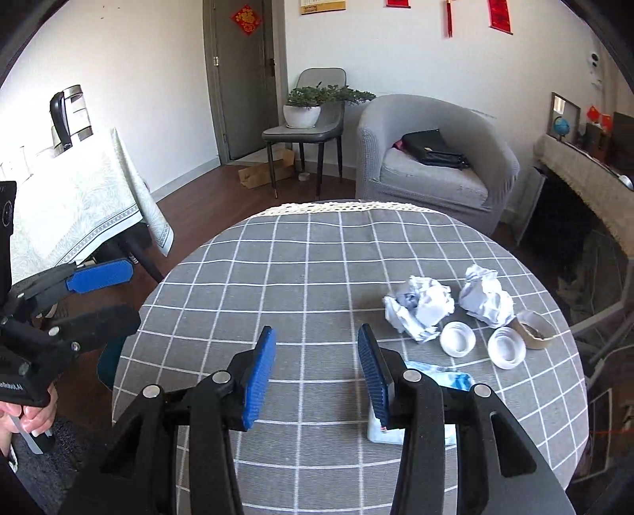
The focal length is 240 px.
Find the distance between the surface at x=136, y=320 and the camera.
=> I'd estimate 0.098 meters.
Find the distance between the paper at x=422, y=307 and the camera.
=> I'd estimate 0.168 meters.
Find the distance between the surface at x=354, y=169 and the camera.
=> I'd estimate 1.600 meters.
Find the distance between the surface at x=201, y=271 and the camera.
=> I'd estimate 0.251 meters.
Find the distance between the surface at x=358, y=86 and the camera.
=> I'd estimate 1.222 meters.
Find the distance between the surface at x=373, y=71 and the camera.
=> I'd estimate 1.106 meters.
